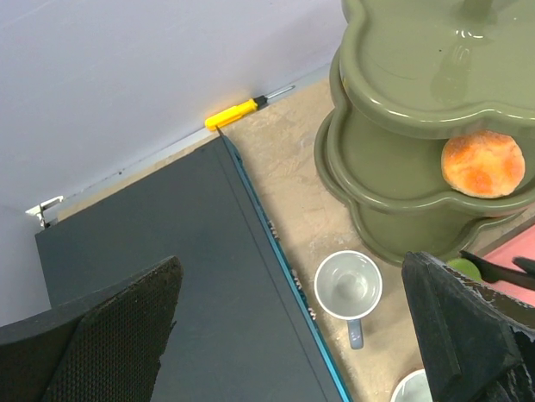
Advancing 200 mm: do the gripper fingertips stop short of the top tier? Reply YES or NO.
Answer:
NO
The bun-like sweet stays where it is. Does the top tier need to move up or down in the image to get there?
Answer:
down
The bun-like sweet right or left of gripper?
Answer:
right
left or right: which way must the top tier shift to be centred horizontally in the frame?
Answer:
left
